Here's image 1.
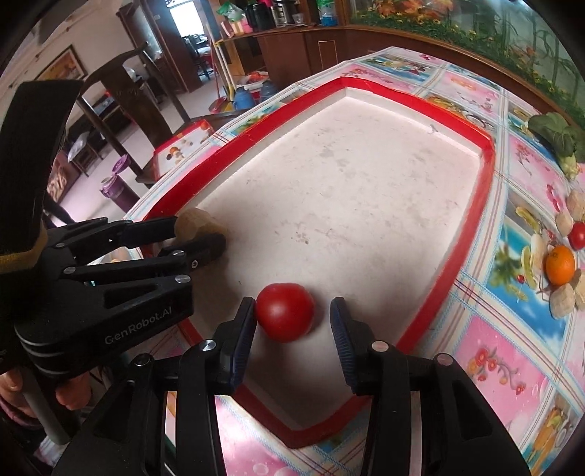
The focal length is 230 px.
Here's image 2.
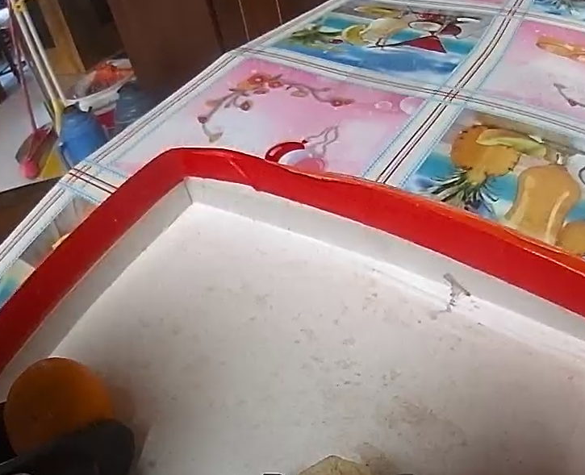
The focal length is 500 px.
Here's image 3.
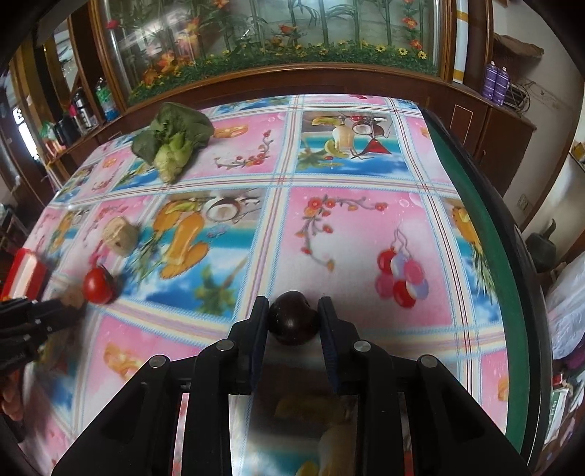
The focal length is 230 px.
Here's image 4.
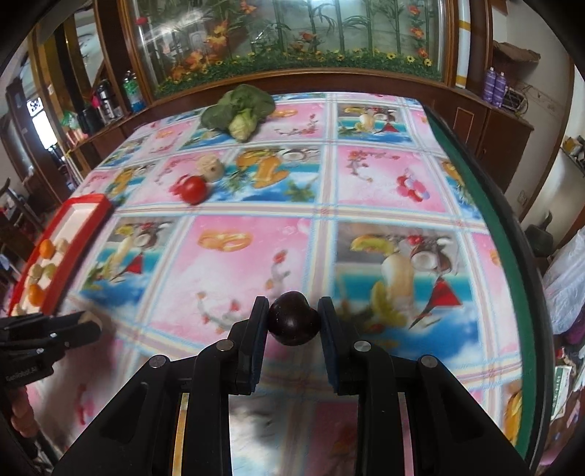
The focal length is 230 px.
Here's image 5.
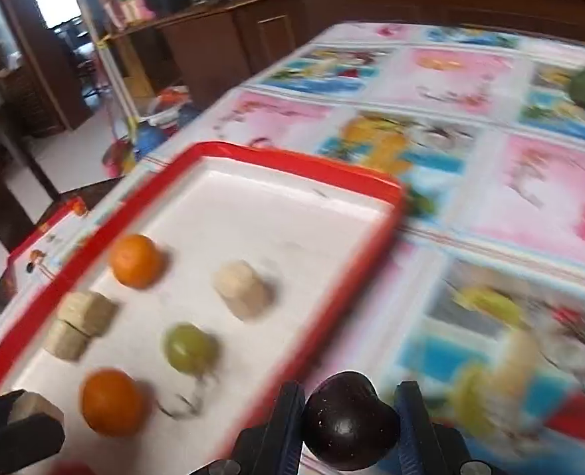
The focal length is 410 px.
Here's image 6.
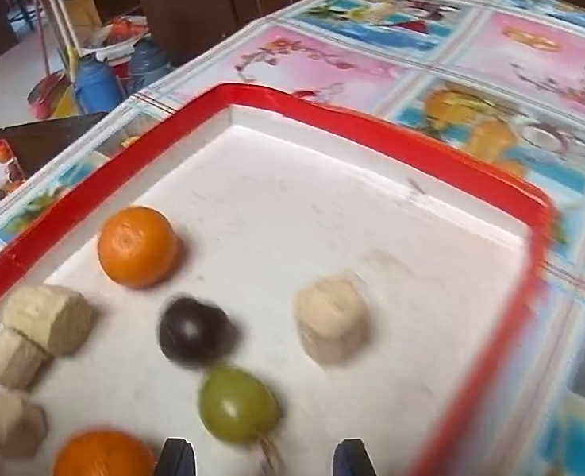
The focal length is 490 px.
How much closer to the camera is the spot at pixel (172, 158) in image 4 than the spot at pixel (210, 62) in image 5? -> 1.14 m
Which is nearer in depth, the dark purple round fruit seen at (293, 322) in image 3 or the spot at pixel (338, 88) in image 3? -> the dark purple round fruit seen at (293, 322) in image 3
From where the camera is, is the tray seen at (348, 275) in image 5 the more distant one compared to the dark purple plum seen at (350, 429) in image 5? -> yes
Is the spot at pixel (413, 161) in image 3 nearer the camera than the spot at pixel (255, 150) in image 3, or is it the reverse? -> the spot at pixel (413, 161) in image 3
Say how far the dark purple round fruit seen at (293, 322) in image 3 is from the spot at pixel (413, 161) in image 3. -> about 0.22 m
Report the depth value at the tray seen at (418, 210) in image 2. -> about 0.15 m
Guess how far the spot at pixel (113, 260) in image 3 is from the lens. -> about 0.17 m
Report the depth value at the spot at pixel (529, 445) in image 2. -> about 0.12 m
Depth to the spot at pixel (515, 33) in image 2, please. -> about 0.31 m
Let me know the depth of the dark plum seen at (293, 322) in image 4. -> about 0.10 m
